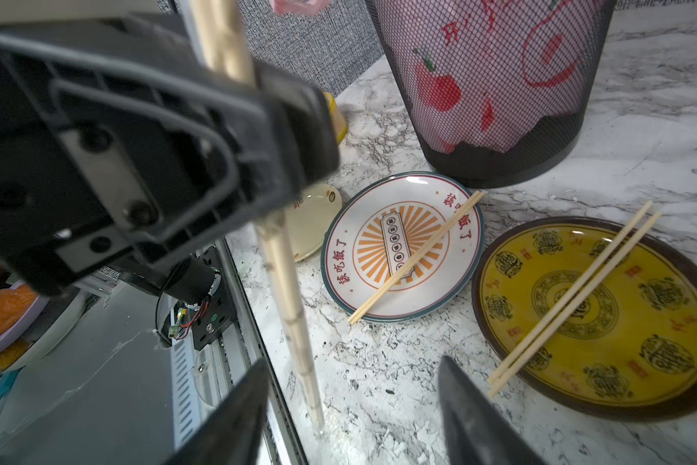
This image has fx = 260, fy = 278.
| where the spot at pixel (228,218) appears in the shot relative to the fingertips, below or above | above |
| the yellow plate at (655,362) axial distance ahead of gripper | 6 centimetres |
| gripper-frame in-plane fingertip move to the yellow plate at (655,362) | 20 centimetres right and 7 centimetres down |
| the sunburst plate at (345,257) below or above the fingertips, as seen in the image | above |
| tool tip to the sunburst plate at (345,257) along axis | 23 centimetres |
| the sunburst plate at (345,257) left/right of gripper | left |
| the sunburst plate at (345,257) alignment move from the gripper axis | 1 centimetre left, then 10 centimetres down |
